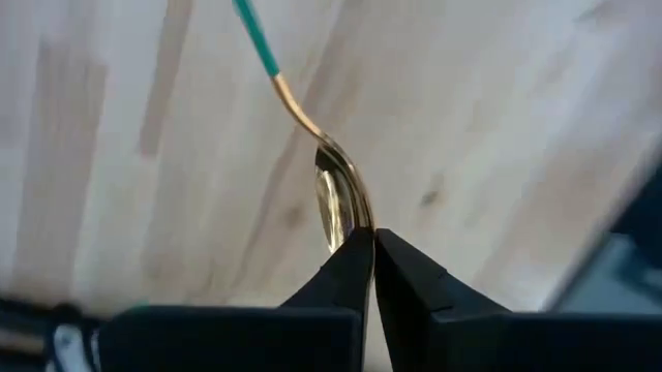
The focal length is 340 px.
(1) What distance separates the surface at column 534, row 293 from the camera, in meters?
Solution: 0.346 meters.
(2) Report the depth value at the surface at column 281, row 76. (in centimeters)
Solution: 24.5 centimeters.
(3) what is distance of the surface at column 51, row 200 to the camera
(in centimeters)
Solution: 25.9 centimeters.
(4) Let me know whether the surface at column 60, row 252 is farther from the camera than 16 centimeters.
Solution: Yes.
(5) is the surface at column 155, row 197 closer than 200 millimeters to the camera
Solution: No.
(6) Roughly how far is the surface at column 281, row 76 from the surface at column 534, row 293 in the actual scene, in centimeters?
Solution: 32.9 centimeters.
